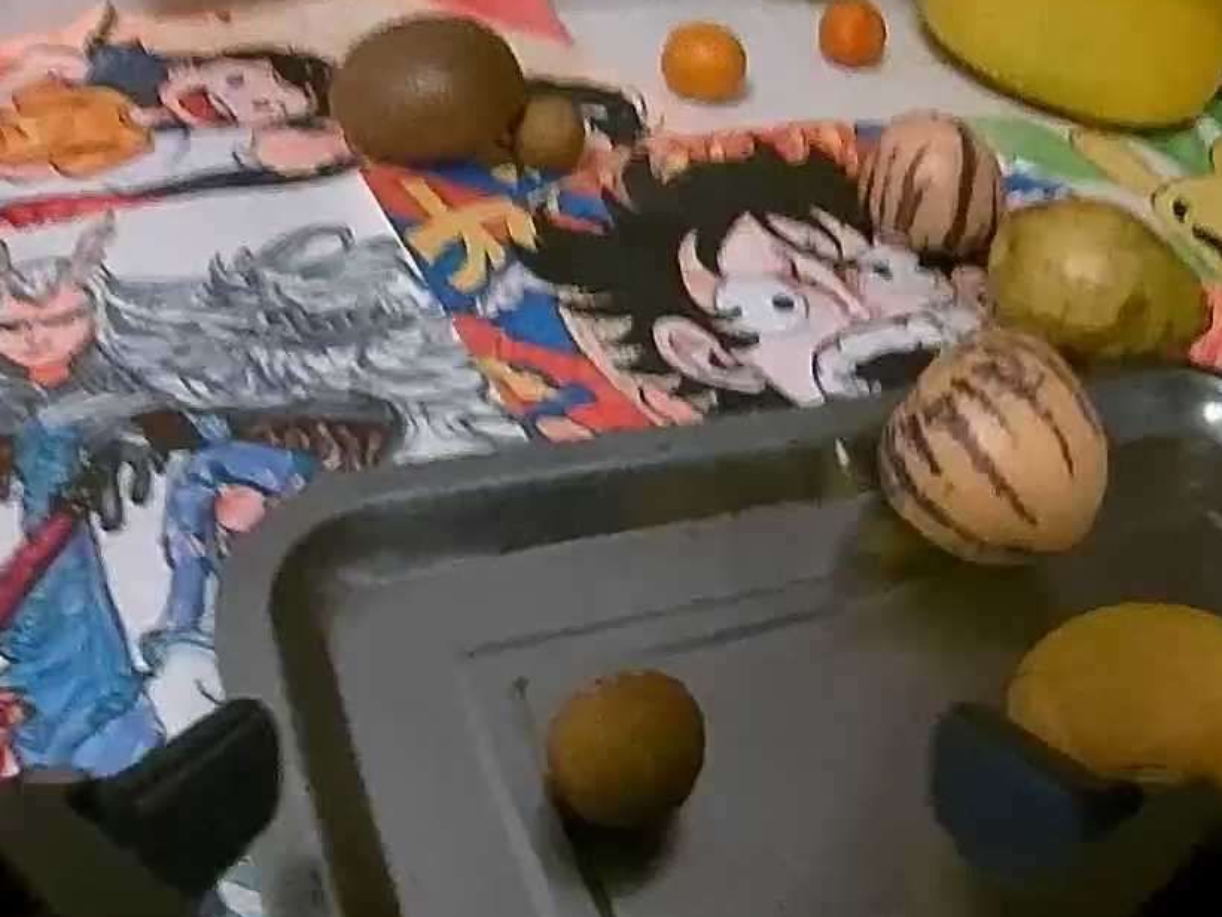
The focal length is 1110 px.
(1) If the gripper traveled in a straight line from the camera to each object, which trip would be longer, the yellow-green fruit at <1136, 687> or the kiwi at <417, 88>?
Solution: the kiwi
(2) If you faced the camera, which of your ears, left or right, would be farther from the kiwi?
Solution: left
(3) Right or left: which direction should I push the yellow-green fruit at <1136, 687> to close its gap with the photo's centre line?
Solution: left
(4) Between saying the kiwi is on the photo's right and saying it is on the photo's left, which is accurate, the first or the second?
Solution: the second
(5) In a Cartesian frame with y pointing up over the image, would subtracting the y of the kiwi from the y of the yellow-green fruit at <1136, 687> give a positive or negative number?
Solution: negative
